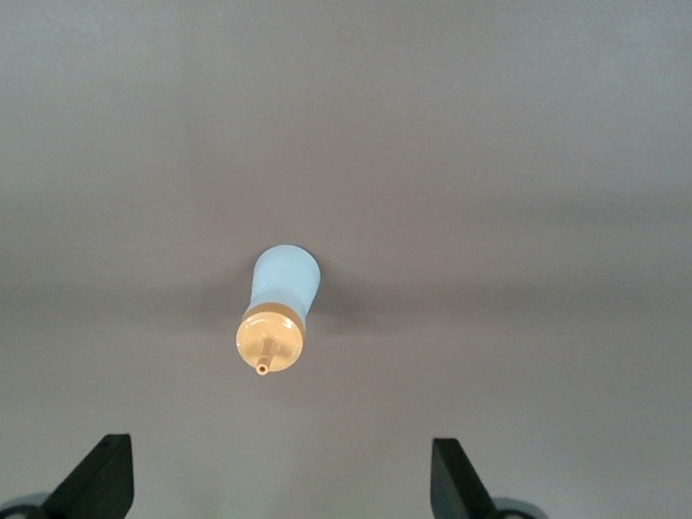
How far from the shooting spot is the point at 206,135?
19.75 inches

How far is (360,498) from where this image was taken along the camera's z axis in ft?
2.117

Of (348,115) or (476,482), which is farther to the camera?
(348,115)

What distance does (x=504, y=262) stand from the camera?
0.549m

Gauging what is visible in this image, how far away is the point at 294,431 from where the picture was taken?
2.009ft

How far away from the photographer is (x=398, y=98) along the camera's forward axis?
0.495 m

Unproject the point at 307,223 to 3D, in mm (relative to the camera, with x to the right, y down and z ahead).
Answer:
(-40, -38, 531)

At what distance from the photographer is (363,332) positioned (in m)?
0.572

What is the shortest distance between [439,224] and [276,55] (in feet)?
0.763

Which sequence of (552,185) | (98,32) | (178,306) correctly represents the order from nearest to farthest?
(98,32)
(552,185)
(178,306)

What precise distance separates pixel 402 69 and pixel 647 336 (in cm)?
39.8

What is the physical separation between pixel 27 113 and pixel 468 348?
1.725ft

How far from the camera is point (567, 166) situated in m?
0.519

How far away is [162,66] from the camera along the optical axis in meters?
0.480

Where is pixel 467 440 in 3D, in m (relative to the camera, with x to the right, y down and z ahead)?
(0.146, 0.219, 0.619)

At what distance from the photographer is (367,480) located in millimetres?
636

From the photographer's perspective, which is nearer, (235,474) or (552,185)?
(552,185)

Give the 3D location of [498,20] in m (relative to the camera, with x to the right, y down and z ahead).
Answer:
(0.140, -0.220, 0.476)

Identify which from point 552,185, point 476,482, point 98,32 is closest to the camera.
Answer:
point 476,482

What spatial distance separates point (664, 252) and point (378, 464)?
401 mm

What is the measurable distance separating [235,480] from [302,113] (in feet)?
1.489

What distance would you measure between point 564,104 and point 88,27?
46.0 cm

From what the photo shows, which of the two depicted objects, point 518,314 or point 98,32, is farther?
point 518,314
